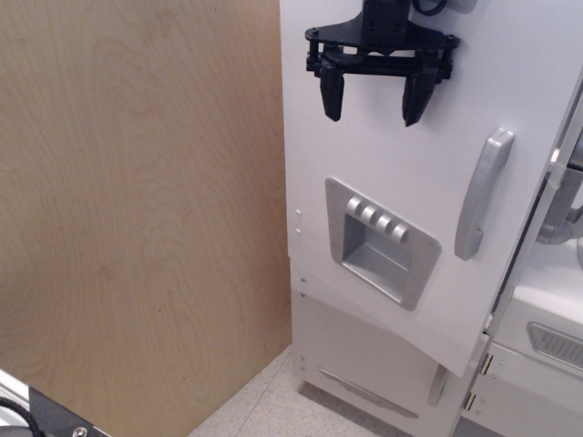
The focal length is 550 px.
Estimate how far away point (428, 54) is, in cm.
38.2
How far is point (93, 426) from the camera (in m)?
0.256
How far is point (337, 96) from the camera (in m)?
0.401
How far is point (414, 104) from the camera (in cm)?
39.8
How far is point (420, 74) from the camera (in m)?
0.379
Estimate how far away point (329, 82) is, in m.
0.392
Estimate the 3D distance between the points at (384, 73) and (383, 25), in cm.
4.1
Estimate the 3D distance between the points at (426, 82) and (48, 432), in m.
0.309
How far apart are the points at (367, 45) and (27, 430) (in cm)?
29.7
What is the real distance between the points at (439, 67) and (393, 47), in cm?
3.9
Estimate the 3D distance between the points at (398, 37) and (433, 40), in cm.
2.7
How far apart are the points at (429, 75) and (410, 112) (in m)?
0.034
